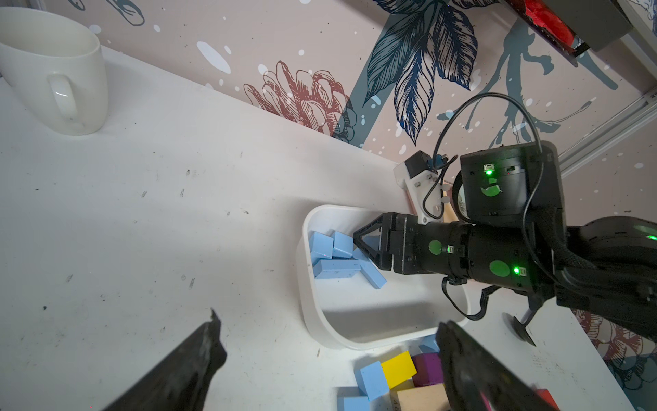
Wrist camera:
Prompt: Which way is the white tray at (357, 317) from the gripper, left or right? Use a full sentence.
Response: For alignment with the white tray at (357, 317), the direction of travel is right.

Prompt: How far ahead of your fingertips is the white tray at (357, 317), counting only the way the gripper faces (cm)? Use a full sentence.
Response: Ignoring sideways offset, the white tray at (357, 317) is ahead of the fingertips along the gripper's axis by 14.5 cm.

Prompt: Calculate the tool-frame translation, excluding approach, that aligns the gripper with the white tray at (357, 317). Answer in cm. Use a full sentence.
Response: In gripper coordinates, pointing the fingers straight at the white tray at (357, 317) calls for a shift of 4.0 cm to the right and 18.0 cm down.

